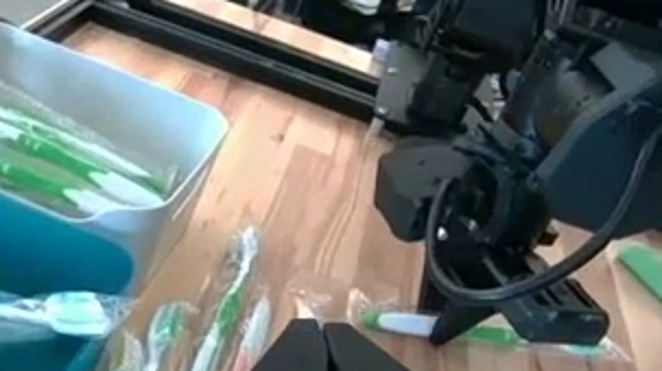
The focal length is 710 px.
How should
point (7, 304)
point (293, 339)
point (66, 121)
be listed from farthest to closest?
point (66, 121), point (7, 304), point (293, 339)

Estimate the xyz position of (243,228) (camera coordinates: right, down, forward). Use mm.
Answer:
(-66, 32, 520)

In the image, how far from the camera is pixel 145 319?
410 millimetres

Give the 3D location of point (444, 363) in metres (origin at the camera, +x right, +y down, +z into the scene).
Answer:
(0.074, 0.118, 0.470)

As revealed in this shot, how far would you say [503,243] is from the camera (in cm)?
42.7

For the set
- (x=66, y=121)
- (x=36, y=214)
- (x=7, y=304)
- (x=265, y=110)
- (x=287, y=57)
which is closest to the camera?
(x=7, y=304)

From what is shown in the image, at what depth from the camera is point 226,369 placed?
398 millimetres

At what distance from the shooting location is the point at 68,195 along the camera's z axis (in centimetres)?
42.5

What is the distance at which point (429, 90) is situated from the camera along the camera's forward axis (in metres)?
0.707

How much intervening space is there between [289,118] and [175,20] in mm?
186

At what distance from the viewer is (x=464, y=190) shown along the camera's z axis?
0.418m

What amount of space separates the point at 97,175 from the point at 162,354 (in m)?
0.130

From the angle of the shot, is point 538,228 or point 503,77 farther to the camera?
point 503,77

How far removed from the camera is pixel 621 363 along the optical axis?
53.7 centimetres

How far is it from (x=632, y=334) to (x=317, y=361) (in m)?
0.546

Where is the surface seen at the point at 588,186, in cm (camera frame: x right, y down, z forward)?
(11.6, 0.1, 33.7)

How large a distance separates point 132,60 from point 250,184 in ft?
0.666

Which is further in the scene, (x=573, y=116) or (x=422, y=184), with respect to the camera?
(x=422, y=184)

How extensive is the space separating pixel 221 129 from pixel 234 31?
32.6 centimetres

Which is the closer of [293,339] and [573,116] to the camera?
[293,339]

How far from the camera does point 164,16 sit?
29.77 inches

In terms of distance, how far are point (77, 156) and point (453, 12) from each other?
0.365 metres

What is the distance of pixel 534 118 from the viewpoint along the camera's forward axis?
38.8 centimetres
